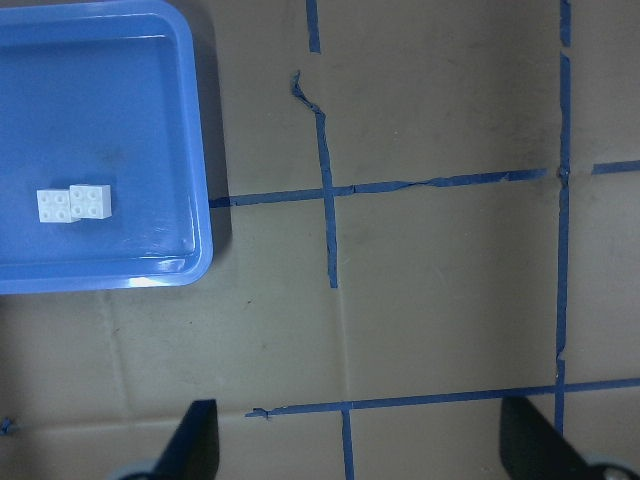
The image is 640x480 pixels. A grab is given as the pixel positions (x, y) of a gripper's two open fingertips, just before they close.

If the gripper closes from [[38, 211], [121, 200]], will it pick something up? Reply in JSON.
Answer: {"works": true}

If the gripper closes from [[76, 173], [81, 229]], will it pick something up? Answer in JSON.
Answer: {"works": true}

